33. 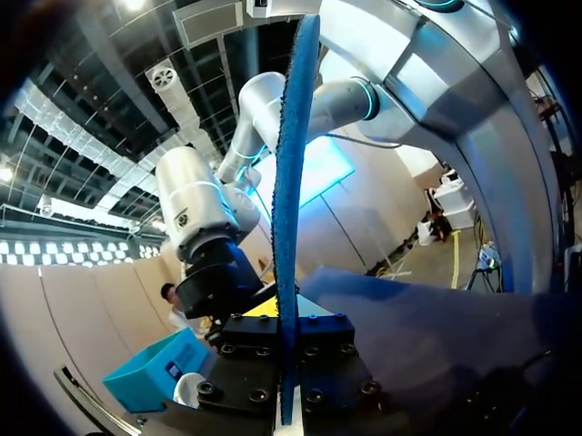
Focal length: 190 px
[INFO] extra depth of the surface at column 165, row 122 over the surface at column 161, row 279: 1.2 m
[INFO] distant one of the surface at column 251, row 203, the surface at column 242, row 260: the surface at column 251, row 203
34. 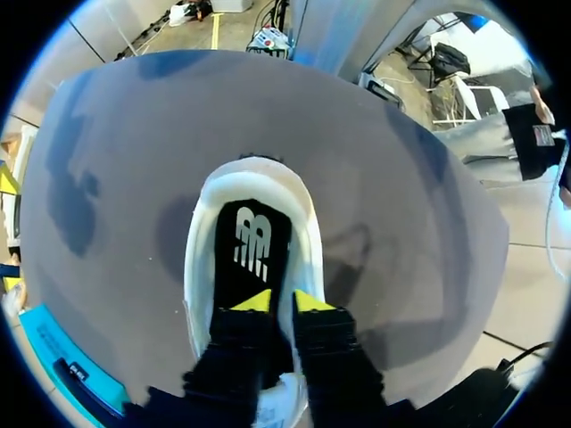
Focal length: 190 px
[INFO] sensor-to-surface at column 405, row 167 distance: 0.2 m
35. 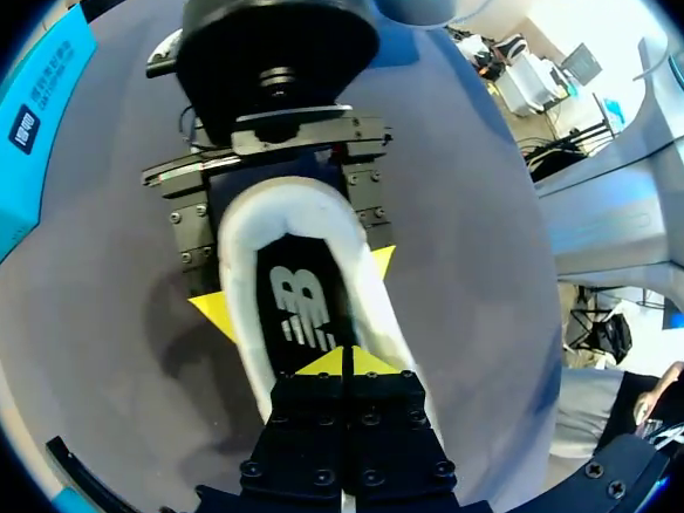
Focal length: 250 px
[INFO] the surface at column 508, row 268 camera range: 0.2 m
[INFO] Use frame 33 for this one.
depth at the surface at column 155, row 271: 2.3 m
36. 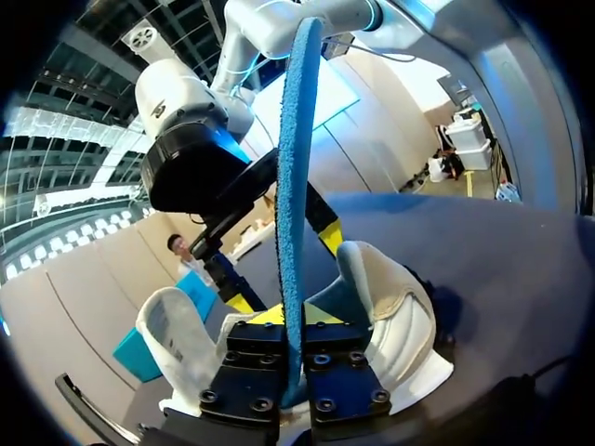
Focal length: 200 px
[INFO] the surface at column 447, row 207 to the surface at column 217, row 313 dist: 0.6 m
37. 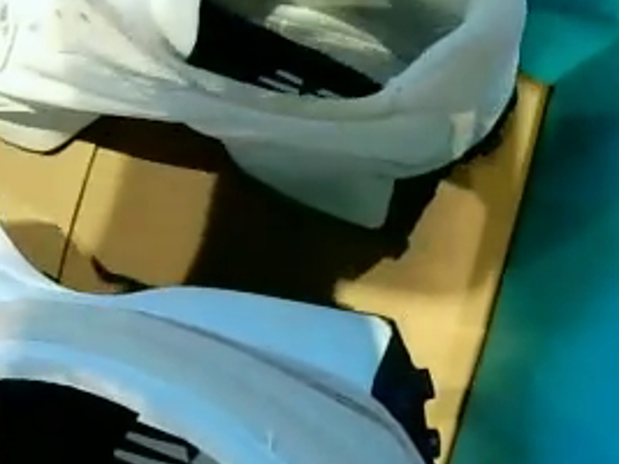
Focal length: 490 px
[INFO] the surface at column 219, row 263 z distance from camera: 0.2 m
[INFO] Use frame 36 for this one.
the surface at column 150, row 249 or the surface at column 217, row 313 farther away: the surface at column 150, row 249
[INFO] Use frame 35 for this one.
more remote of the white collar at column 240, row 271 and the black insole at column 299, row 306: the black insole
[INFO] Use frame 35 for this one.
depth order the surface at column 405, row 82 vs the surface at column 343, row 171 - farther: the surface at column 405, row 82
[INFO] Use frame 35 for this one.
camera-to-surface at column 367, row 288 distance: 0.1 m
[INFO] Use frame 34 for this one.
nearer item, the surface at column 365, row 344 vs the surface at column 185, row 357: the surface at column 185, row 357
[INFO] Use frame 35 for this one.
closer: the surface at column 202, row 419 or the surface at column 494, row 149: the surface at column 202, row 419
